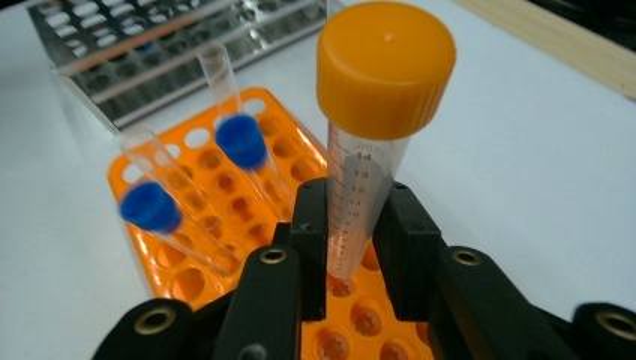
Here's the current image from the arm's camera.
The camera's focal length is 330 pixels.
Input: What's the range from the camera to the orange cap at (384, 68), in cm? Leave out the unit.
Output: 4.4
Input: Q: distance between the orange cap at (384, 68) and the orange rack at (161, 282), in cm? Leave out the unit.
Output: 17.4
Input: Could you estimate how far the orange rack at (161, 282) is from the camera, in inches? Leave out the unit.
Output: 6.8
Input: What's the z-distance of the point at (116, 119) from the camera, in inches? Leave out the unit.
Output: 11.2
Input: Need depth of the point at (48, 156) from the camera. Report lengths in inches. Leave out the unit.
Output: 11.2
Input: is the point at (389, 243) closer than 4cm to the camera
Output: nope
